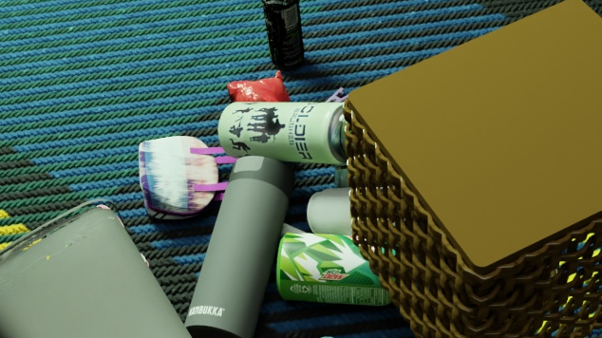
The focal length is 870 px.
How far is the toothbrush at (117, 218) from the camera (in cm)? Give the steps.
Opposite edges: (99, 204), (150, 265)
Actual size across the line of sight ≈ 10.7 cm
Size in pixels = √((150 - 99)² + (265 - 204)²) = 80 px
Distance = focal length × actual size / size in pixels = 870 × 10.7 / 80 = 116.4 cm
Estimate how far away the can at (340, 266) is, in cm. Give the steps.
Opposite edges: (276, 283), (386, 291)
Actual size across the line of sight ≈ 13.5 cm
Size in pixels = √((386 - 276)² + (291 - 283)²) = 110 px
Distance = focal length × actual size / size in pixels = 870 × 13.5 / 110 = 106.8 cm
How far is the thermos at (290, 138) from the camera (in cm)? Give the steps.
Opposite edges: (218, 133), (344, 133)
Actual size across the line of sight ≈ 15.8 cm
Size in pixels = 344 - 218 = 126 px
Distance = focal length × actual size / size in pixels = 870 × 15.8 / 126 = 109.1 cm
